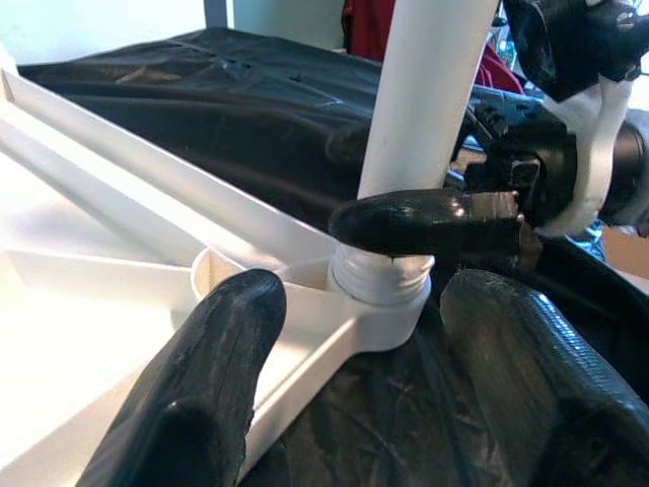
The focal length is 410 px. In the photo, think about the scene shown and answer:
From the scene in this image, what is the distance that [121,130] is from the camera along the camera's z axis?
0.990ft

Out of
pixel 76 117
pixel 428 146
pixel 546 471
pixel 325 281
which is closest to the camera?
pixel 546 471

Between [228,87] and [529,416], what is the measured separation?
0.473 meters

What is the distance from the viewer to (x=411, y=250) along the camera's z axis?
0.159 metres

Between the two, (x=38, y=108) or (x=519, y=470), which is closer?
(x=519, y=470)

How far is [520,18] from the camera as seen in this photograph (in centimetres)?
15.5

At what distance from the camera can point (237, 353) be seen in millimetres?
71

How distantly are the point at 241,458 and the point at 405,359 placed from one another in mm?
135

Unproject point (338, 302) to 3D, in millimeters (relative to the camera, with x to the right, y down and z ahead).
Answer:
(5, 28, 200)

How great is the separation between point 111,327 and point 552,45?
0.713ft

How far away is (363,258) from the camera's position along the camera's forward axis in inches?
7.46

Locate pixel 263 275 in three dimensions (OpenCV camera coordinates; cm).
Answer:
(-1.5, 0.7, 9.6)

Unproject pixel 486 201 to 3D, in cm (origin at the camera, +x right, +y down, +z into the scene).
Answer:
(6.1, -1.7, 15.9)

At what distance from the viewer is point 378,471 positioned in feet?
0.501

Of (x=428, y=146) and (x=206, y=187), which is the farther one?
(x=206, y=187)

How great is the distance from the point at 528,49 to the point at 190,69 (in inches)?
17.47

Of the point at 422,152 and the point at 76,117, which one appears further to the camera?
the point at 76,117

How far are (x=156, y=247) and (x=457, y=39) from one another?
190 millimetres

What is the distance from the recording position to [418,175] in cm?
16.6

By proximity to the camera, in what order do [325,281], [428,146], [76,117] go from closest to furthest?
[428,146]
[325,281]
[76,117]

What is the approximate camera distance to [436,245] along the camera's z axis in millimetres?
159

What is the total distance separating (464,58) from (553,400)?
0.122 meters

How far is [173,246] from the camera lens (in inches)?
9.11
